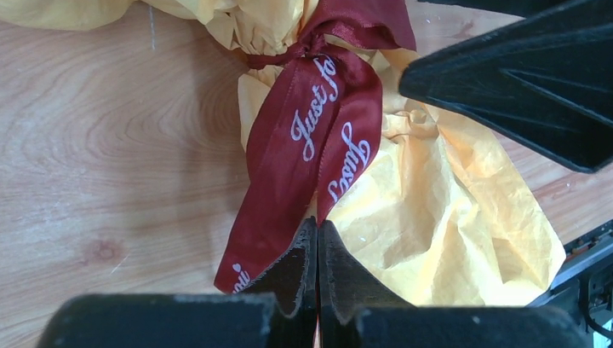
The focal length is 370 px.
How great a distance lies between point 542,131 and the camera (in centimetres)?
13.5

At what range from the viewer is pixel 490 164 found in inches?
7.18

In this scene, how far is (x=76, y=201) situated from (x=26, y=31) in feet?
0.228

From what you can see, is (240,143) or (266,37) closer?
(266,37)

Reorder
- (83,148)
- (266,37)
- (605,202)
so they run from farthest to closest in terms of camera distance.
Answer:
(605,202) > (83,148) > (266,37)

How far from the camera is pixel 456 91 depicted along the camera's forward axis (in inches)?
5.23

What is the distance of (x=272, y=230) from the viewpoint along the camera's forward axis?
0.507 ft

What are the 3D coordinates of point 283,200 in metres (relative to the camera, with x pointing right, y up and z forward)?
(-0.009, -0.011, 0.149)

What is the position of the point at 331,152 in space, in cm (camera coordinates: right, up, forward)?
(1.0, 0.8, 13.8)

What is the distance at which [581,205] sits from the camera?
357 millimetres

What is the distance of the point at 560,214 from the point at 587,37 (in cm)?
30.2

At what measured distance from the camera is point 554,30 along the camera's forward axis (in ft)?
0.341

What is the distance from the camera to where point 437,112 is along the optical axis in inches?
7.23

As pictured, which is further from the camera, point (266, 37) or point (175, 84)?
point (175, 84)

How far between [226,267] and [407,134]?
10.3cm

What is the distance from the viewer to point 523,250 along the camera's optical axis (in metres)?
0.172

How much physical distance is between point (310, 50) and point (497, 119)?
77 millimetres

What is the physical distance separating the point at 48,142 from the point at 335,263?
13.4 centimetres

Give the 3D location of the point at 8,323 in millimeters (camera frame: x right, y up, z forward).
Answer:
(-123, -62, 154)

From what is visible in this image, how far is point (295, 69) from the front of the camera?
139mm

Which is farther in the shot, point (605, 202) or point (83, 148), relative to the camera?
point (605, 202)

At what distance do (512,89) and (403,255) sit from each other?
0.251 feet

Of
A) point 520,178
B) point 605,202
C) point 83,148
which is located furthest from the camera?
point 605,202
